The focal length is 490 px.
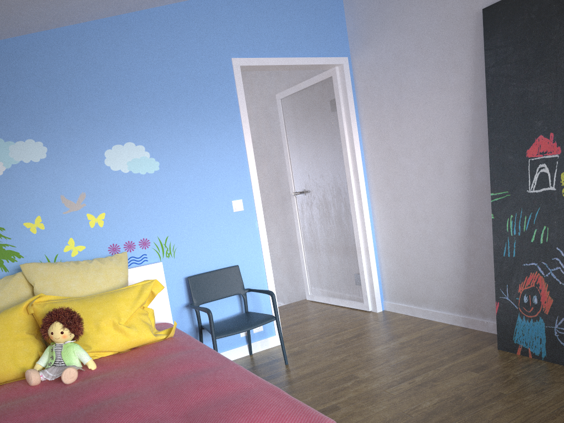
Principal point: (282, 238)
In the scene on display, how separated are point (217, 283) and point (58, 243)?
1.04m

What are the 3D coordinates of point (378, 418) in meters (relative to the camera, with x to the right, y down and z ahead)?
(0.46, 0.87, 2.34)

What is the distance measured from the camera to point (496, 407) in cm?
227

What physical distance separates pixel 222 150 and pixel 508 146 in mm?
1842

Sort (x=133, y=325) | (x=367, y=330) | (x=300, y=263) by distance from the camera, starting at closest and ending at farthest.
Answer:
(x=133, y=325) → (x=367, y=330) → (x=300, y=263)

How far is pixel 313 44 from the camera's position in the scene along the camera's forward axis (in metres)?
3.81

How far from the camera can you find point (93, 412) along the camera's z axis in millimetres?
1744

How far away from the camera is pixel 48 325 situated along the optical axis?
221 centimetres

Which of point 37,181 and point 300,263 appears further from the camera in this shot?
point 300,263

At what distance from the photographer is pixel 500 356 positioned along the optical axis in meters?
2.85

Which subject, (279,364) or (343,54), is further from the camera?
(343,54)

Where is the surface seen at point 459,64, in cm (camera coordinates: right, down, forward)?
(112, -110, 310)

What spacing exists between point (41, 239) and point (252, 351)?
1.62 metres

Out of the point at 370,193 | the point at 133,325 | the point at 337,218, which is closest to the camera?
the point at 133,325

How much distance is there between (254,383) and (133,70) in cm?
225

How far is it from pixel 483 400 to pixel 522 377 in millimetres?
339

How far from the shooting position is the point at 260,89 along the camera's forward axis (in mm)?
5375

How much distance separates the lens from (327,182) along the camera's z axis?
14.3 feet

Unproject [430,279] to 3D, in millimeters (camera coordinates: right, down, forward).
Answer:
(1116, 308, 3653)

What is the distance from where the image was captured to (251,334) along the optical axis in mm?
3584

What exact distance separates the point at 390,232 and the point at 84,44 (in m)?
2.57

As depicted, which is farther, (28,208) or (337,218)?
(337,218)

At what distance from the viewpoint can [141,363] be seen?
227 cm
